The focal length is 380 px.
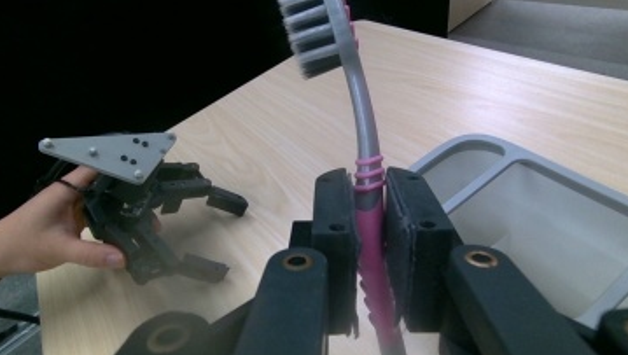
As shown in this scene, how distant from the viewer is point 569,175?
0.19 metres

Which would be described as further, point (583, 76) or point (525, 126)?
point (583, 76)

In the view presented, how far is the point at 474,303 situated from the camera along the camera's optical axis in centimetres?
5.9

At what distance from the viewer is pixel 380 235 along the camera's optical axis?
0.323ft

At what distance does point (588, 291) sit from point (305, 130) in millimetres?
347

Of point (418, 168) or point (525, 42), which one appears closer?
point (418, 168)

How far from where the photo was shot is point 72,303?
1.282ft

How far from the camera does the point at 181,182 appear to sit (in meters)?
0.38

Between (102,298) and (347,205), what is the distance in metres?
0.38

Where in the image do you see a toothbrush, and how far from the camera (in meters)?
(362, 111), 0.096 meters

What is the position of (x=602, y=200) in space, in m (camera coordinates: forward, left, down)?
(0.177, -0.141, 0.011)

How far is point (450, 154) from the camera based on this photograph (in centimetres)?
22.9

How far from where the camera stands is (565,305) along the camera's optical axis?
9.30 inches

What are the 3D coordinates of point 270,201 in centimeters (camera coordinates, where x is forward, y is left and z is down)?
(41.2, 4.6, 2.6)

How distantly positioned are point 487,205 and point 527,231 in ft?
0.15

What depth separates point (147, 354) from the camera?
2.09 inches

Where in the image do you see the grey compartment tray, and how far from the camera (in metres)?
(523, 222), 0.239 metres

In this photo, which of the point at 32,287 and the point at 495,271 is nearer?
the point at 495,271

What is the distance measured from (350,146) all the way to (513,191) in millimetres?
231
